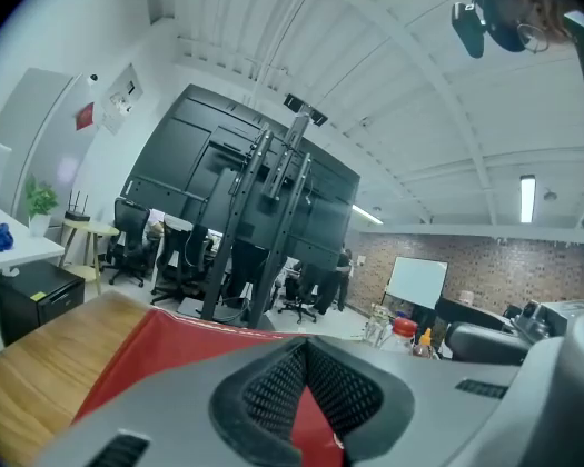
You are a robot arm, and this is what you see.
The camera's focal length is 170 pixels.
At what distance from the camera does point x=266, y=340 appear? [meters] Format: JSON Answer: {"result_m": 0.445}
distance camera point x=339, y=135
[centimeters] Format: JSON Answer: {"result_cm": 245.5}
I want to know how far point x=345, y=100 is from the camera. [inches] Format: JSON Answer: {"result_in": 73.1}
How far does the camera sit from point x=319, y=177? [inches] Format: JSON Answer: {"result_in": 35.6}
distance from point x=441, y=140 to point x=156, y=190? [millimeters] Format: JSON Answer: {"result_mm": 3011}
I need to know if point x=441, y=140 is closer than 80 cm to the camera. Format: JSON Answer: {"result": false}
